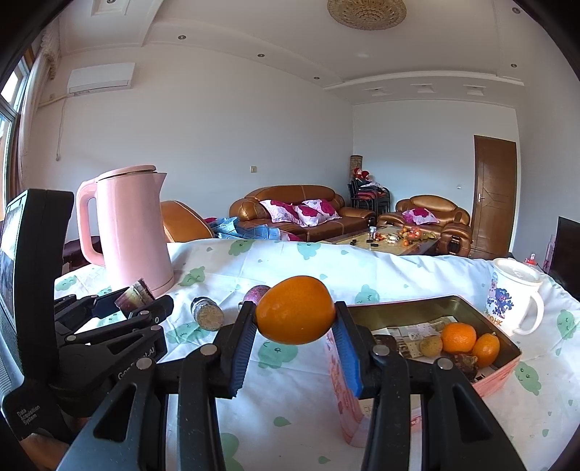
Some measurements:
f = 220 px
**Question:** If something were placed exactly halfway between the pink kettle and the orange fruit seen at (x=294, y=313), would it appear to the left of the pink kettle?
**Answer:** No.

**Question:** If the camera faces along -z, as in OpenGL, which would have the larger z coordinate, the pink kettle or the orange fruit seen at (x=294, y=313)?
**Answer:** The orange fruit.

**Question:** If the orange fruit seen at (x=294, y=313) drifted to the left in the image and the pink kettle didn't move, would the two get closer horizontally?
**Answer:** Yes.

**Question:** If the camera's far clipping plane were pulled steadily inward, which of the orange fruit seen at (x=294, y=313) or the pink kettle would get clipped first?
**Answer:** The pink kettle.

